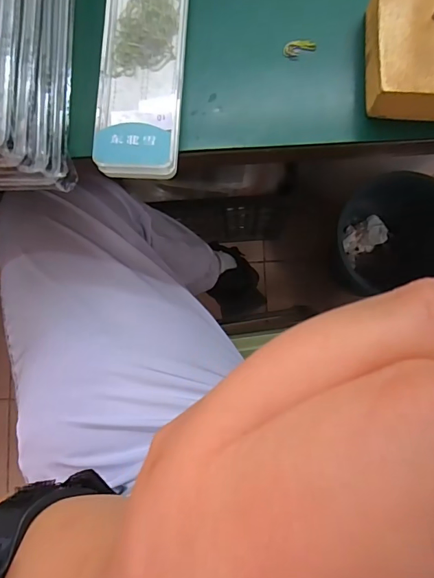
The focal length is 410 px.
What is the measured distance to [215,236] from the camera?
3.099ft

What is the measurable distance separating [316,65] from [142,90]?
0.129 meters

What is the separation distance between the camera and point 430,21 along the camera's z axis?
0.259m

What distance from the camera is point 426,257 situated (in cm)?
79.5

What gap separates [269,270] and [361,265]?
0.210 m

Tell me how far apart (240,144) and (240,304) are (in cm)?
51.7

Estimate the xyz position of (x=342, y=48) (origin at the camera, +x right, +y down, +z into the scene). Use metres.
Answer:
(0.091, -0.175, 0.297)

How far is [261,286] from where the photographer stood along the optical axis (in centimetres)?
96.3

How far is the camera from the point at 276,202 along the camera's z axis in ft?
2.423

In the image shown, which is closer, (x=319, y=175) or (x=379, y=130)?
(x=379, y=130)

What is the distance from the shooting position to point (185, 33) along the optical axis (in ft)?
0.999

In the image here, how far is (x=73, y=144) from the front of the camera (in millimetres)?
306

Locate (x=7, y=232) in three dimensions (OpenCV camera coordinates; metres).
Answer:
(-0.218, -0.059, 0.426)

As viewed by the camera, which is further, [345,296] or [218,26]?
[345,296]

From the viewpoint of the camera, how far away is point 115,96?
299 mm

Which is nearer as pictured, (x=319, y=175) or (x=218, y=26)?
(x=218, y=26)

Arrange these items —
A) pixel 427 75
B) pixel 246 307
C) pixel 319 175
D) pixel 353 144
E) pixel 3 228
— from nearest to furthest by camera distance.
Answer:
pixel 427 75, pixel 353 144, pixel 3 228, pixel 246 307, pixel 319 175

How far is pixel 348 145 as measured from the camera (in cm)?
29.2

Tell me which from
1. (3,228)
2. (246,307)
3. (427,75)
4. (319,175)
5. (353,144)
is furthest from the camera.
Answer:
(319,175)

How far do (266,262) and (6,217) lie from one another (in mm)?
642

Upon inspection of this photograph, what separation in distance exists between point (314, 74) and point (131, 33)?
137 millimetres

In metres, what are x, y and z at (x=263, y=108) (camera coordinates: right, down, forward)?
(0.034, -0.133, 0.300)

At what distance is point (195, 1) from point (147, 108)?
93mm
